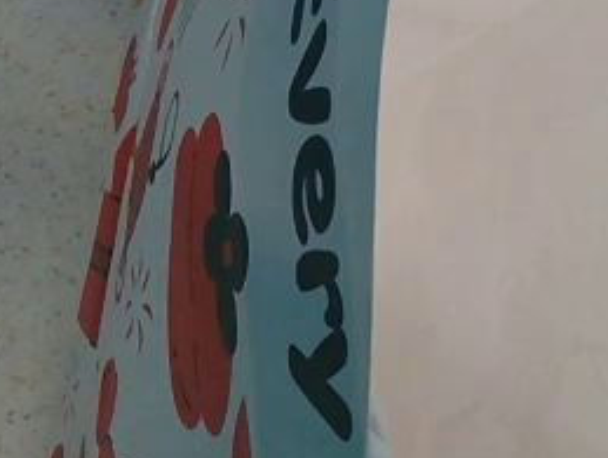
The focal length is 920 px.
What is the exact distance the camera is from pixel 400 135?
0.877 feet

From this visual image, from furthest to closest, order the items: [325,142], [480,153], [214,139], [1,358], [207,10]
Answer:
[1,358], [480,153], [207,10], [214,139], [325,142]

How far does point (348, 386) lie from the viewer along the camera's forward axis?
0.291ft

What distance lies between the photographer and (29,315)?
1.379 feet

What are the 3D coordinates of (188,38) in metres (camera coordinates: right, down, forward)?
(-0.021, -0.035, 0.168)

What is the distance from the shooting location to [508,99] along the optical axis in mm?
251

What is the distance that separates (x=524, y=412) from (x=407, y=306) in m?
0.05

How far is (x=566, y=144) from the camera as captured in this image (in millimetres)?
237

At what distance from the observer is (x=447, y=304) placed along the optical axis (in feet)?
0.84

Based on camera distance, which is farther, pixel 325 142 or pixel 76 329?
pixel 76 329

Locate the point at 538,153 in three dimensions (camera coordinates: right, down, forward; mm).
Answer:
(64, -20, 244)

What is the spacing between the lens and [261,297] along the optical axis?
0.11m

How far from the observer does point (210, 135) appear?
139 millimetres

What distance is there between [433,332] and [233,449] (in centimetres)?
15.4

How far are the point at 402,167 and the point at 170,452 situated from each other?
149mm

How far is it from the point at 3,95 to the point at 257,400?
387 millimetres

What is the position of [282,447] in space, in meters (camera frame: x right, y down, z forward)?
(-0.002, 0.023, 0.098)

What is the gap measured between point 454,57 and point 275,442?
183 millimetres

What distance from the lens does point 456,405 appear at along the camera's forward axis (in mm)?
249

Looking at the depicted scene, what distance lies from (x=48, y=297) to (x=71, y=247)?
0.082ft

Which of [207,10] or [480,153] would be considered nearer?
[207,10]

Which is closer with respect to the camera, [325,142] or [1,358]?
[325,142]

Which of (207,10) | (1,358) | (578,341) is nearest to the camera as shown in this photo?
(207,10)
